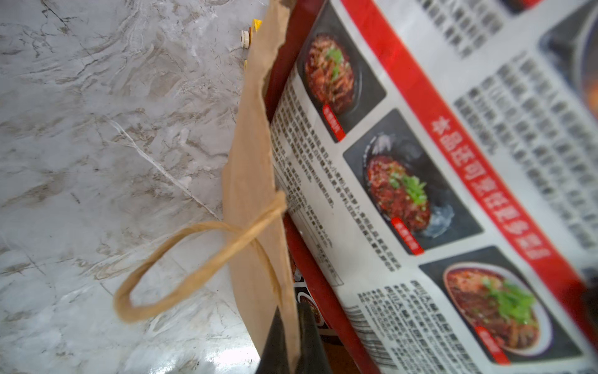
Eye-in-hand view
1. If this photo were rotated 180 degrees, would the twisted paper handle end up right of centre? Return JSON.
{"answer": "yes"}
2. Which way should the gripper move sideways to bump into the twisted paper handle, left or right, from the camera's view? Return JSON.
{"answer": "left"}
